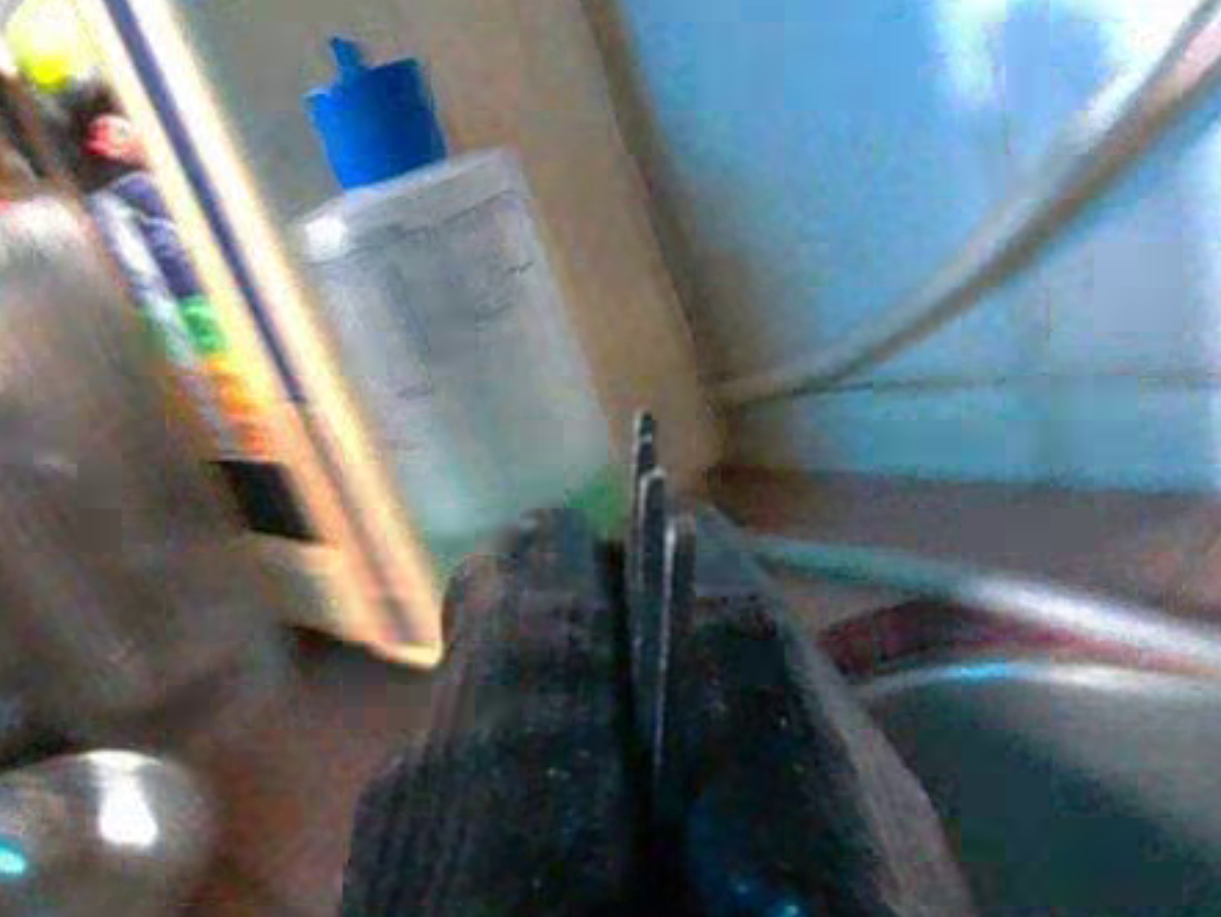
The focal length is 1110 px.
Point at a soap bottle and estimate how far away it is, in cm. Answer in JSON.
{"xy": [429, 266], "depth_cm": 27.6}
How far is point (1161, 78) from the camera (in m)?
0.296
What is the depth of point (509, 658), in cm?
6.9
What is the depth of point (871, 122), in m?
0.369
